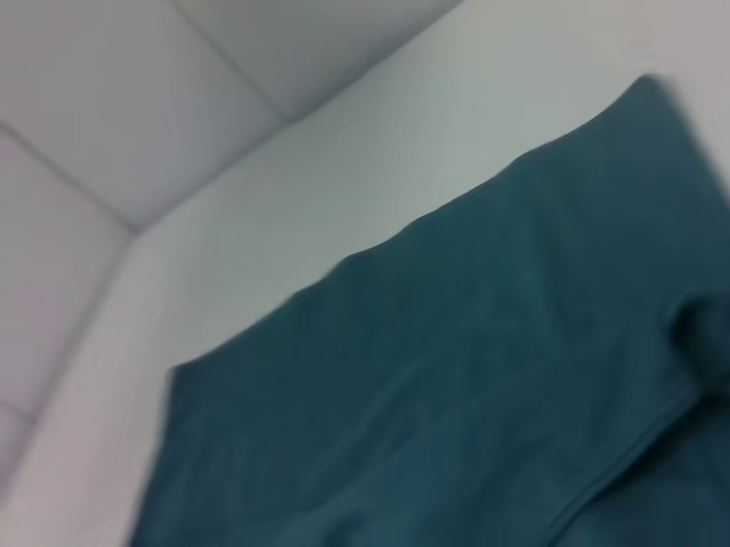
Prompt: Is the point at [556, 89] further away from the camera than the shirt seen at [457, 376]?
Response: yes

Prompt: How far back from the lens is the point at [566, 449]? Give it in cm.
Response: 32.6 cm.

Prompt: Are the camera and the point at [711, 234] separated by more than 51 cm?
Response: no

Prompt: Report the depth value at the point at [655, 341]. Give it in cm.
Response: Depth: 30.3 cm.

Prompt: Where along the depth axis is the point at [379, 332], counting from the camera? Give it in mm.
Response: Its depth is about 519 mm.

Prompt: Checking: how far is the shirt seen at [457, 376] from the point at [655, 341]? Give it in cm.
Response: ~14.8 cm

